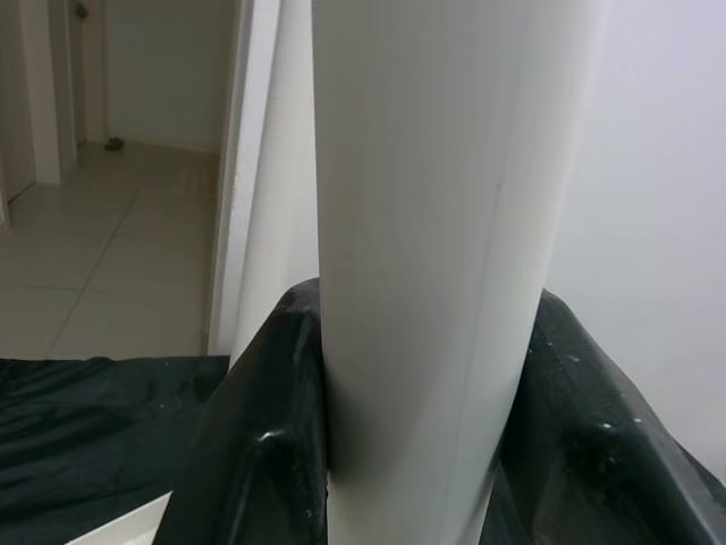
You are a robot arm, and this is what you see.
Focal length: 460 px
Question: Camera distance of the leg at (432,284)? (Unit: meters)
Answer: Around 0.06 m.

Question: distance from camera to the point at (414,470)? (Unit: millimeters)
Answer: About 68 mm.

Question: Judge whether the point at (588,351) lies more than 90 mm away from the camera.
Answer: No.

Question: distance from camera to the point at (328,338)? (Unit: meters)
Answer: It's about 0.07 m away.

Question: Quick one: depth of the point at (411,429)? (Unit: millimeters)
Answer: Somewhere near 65 mm.

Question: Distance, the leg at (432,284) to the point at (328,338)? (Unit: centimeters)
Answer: Approximately 2 cm.

